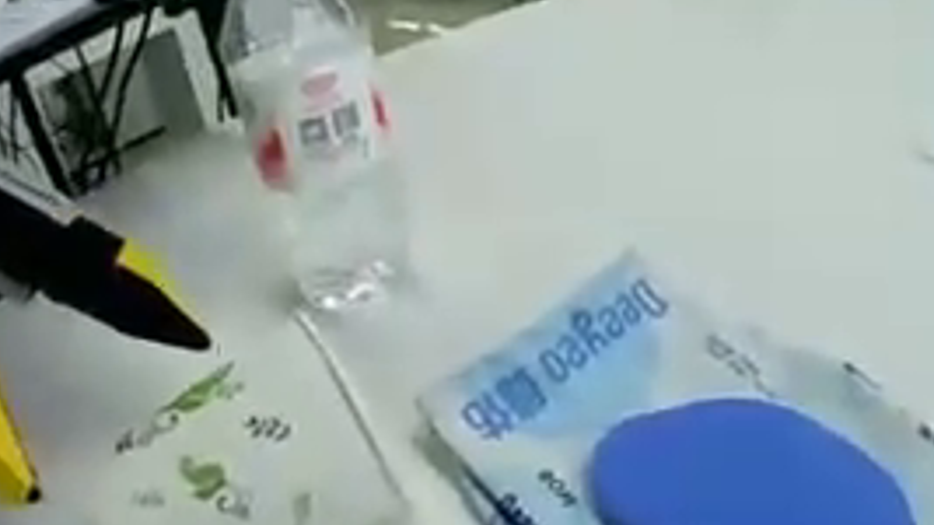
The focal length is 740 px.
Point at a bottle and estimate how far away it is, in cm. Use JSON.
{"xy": [295, 43], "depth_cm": 25.0}
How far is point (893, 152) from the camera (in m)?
0.36
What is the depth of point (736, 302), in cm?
27.9
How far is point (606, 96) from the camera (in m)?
0.47
